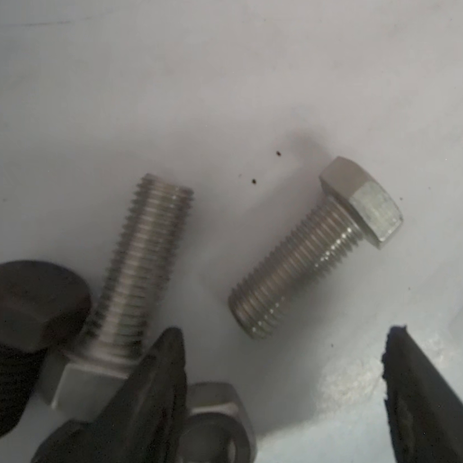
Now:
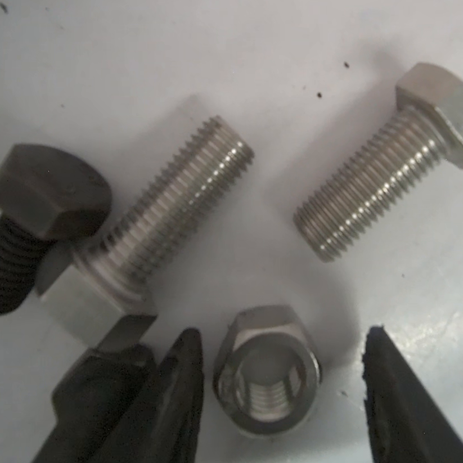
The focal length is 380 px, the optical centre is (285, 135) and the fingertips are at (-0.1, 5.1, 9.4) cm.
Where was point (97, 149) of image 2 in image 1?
[40, 240]
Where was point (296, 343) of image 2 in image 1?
[231, 422]
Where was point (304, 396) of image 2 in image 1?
out of view
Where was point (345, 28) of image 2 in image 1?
[276, 121]
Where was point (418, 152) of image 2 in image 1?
[338, 238]
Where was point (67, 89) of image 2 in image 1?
[11, 183]
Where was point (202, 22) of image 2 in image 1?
[144, 117]
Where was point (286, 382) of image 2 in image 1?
[220, 459]
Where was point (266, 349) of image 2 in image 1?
[203, 428]
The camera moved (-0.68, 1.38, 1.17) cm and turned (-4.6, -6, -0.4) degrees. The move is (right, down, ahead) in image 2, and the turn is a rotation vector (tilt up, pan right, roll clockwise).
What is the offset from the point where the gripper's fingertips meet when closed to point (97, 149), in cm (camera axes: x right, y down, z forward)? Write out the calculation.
In image 1: (40, 240)
Lens distortion: small, but non-square pixels can throw off triangulation
Depth by eye ≈ 9.6 cm
Right of the camera = (x - centre x) * depth / focal length = (97 - 285) * 9.6 / 380 = -4.7 cm
Down from the camera = (y - centre y) * depth / focal length = (149 - 135) * 9.6 / 380 = 0.4 cm
Offset = (right, down, depth) - fingertips = (-4.7, 0.4, 9.6) - (-0.1, 5.1, 9.4) = (-4.6, -4.7, 0.2) cm
Would closing now pinch that exact spot? no
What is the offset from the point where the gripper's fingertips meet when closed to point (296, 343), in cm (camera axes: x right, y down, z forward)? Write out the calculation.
In image 1: (231, 422)
Lens distortion: small, but non-square pixels can throw off triangulation
Depth by eye ≈ 9.0 cm
Right of the camera ≈ 0.2 cm
Down from the camera ≈ 4.6 cm
Offset = (right, down, depth) - fingertips = (0.2, 4.6, 9.0) - (-0.1, 5.1, 9.4) = (0.3, -0.5, -0.4) cm
Would closing now pinch that exact spot? yes
